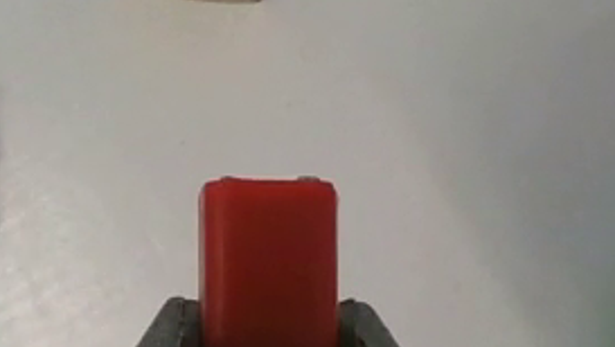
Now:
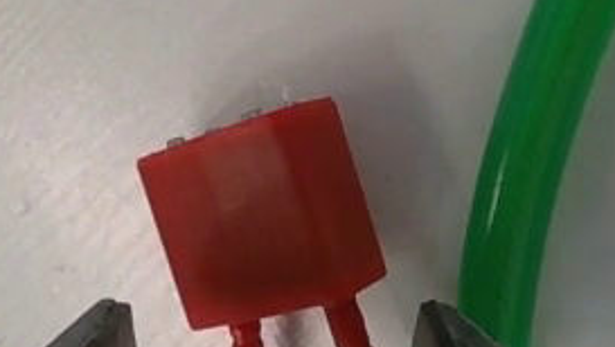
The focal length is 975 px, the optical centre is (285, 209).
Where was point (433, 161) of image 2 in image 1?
[598, 292]
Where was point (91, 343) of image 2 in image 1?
on the gripper
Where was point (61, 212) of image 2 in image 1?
hidden
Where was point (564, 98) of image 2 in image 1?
out of view
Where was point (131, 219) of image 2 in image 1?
hidden
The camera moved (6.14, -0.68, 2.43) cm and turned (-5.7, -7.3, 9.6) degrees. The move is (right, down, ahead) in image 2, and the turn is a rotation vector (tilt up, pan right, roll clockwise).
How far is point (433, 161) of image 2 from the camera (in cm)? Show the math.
In image 1: (598, 292)
Lens distortion: small
Without the rotation = (598, 292) rotated by (5.7, 7.3, -9.6) degrees = (743, 130)
Parallax in x = 743 - 433 = 310 px
Pixels from centre = 743 - 285 = 458 px
Depth = (focal length * move right - pixels from centre * move ahead) / parallax = (975 * 6.14 - 458 * 2.43) / 310 = (5986.5 - 1112.94) / 310 = 4873.56 / 310 = 15.7 cm
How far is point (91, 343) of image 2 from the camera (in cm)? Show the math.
In image 1: it moves with the camera, so can't triangulate
Estimated depth: about 11.7 cm
